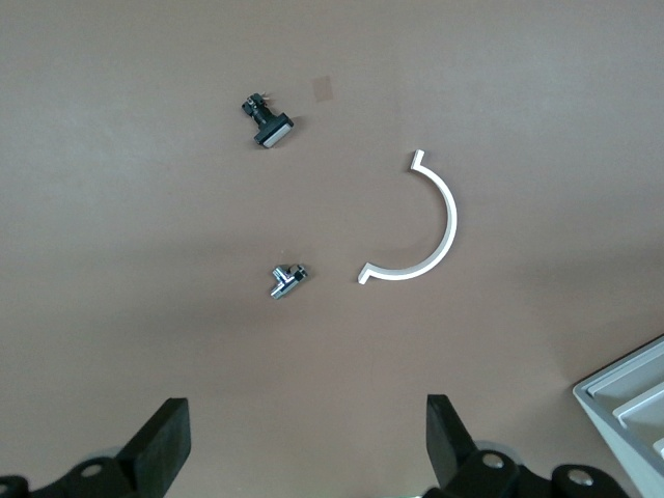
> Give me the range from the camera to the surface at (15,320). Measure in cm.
60.2
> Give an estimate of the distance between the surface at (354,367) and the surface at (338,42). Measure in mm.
450
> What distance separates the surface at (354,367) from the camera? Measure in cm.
60.3
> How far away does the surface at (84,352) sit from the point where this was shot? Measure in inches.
24.0
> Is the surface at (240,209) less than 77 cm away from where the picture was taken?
yep
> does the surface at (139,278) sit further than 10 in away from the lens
yep
